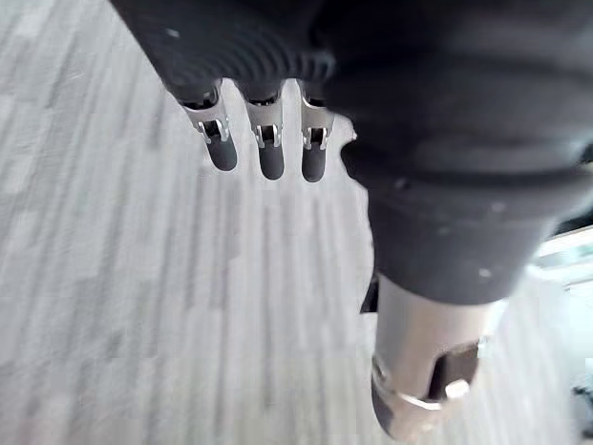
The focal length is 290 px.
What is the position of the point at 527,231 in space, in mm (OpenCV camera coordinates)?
(38, 2, 47)

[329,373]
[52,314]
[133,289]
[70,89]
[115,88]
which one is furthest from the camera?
[329,373]

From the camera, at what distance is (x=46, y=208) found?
552 mm

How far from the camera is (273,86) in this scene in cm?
12.8

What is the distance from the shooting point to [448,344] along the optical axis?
61 millimetres

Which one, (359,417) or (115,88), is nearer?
(115,88)

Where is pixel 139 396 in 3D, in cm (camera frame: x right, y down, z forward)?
(-28.8, 32.2, 53.4)

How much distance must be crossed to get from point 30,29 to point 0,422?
0.768m

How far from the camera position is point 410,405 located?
0.074 m

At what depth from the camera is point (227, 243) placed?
2.540 ft

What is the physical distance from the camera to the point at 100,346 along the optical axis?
0.526 metres

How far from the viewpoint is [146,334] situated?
57.8cm

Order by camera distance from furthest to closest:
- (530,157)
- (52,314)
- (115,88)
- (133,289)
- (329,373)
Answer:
(329,373), (115,88), (133,289), (52,314), (530,157)

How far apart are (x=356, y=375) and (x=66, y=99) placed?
105.4 centimetres

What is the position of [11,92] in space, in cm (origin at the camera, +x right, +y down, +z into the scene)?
(-56.0, -25.6, 58.0)

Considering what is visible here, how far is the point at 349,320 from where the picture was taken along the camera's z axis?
975 millimetres

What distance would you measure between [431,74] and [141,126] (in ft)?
2.727

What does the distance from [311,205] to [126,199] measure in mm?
600

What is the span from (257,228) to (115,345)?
17.36 inches

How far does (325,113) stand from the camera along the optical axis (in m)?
0.140

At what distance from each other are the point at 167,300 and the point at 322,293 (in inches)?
18.95

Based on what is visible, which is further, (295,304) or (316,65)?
(295,304)

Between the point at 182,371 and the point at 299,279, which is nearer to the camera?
the point at 182,371
